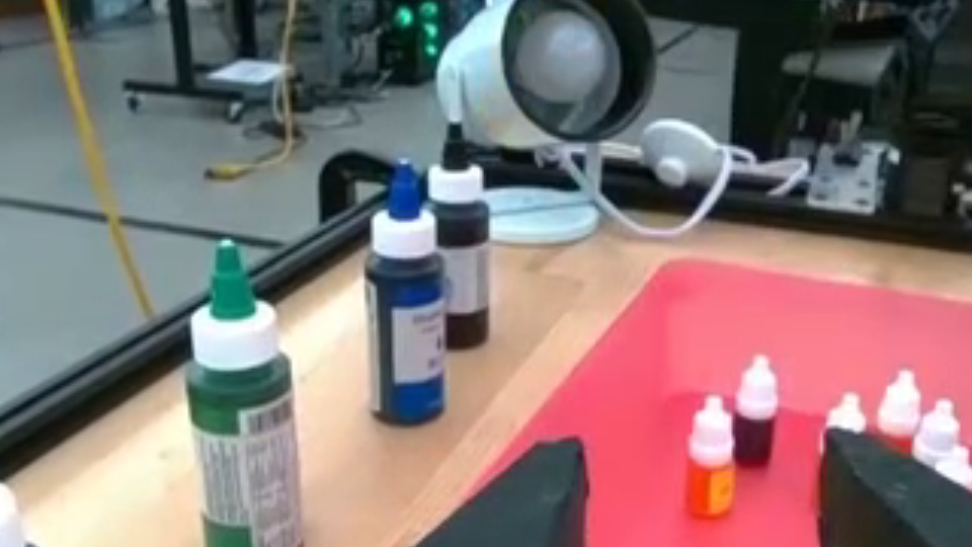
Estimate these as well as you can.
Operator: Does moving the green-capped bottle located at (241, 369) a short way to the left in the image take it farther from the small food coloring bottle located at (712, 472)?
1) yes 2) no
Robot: 1
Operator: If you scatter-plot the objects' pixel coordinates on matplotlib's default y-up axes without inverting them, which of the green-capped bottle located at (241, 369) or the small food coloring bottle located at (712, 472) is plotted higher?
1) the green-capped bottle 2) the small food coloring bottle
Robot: 2
